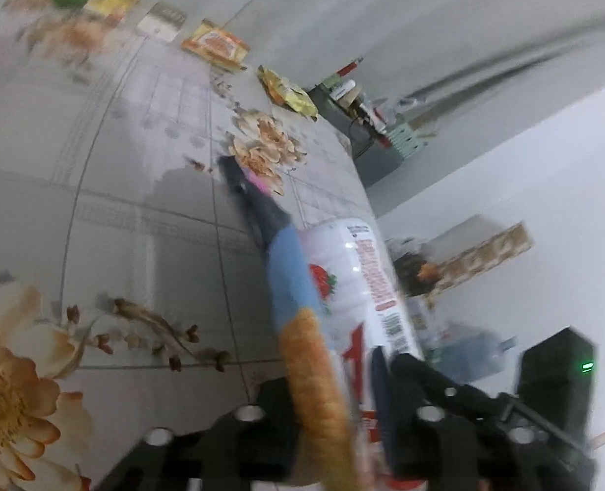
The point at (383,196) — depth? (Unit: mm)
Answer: The point at (383,196) sits about 1486 millimeters away.
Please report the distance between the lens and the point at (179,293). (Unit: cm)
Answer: Close to 16.2 centimeters.
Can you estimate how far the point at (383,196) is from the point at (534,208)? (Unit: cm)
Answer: I'd say 95.7 centimeters.
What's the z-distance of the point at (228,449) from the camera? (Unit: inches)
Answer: Close to 2.5 inches.
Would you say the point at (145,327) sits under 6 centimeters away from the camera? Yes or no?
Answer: No
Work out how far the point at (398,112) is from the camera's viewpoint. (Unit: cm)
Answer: It's 122.3 centimeters away.
